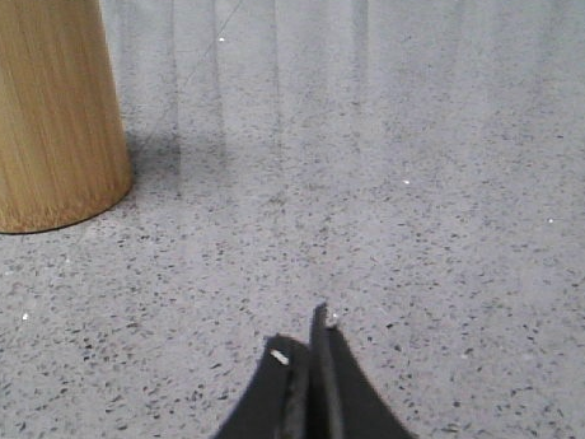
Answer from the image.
the bamboo holder at (19, 68) side relative to gripper (left/right): Left.
the bamboo holder at (19, 68) distance along gripper axis: 15.5cm.
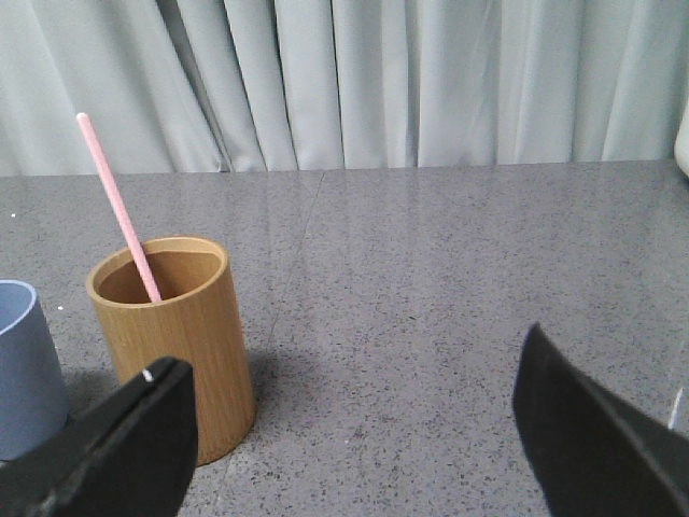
the thin pale pink chopstick at (117, 205) side relative to gripper (left/right): Left.
the thin pale pink chopstick at (117, 205) distance along gripper axis: 23.2cm.
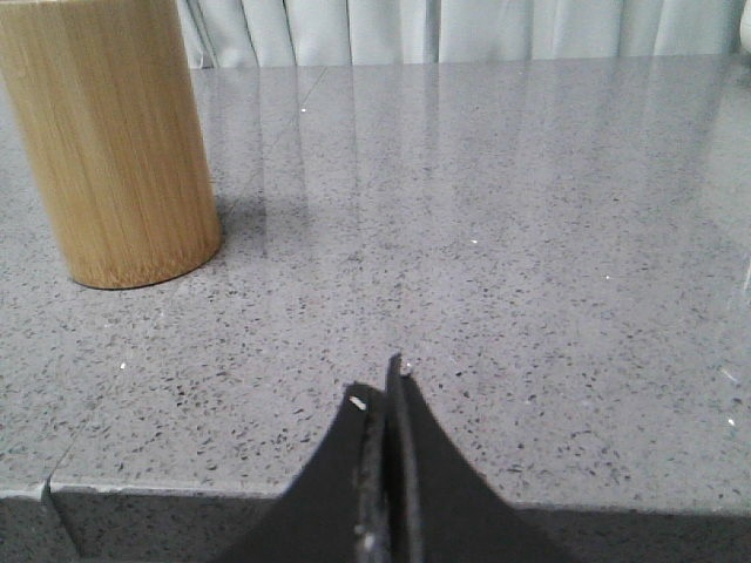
the bamboo cup at (112, 141) side relative to gripper (left/right): Left.
the bamboo cup at (112, 141) distance along gripper axis: 15.4cm.
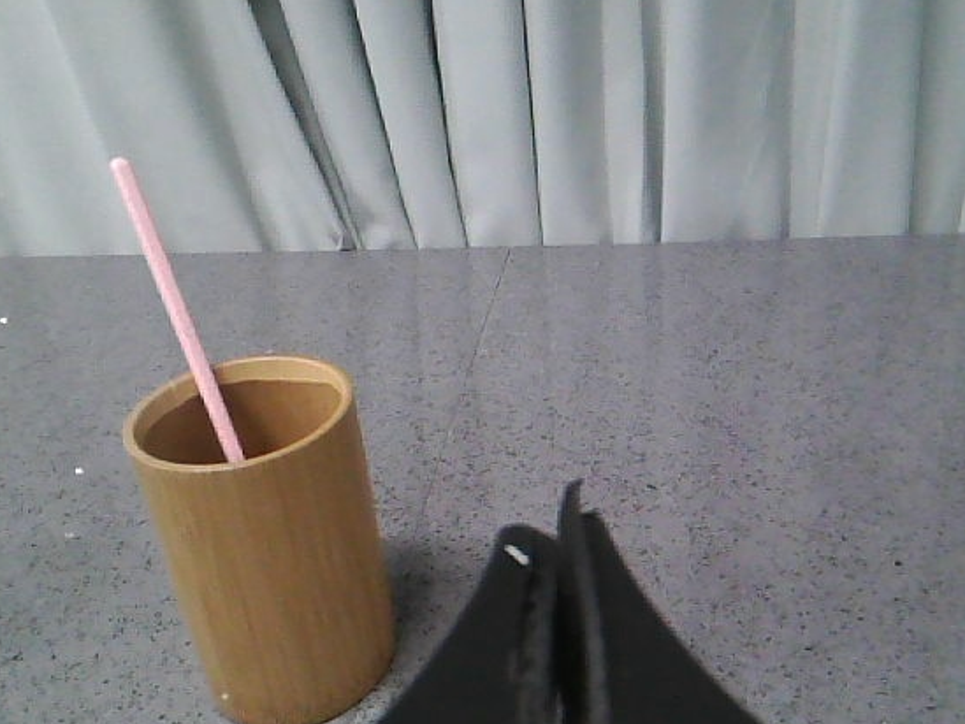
the chopstick at (174, 303) side relative to gripper (left/right): Left.
the chopstick at (174, 303) distance along gripper axis: 22.9cm.
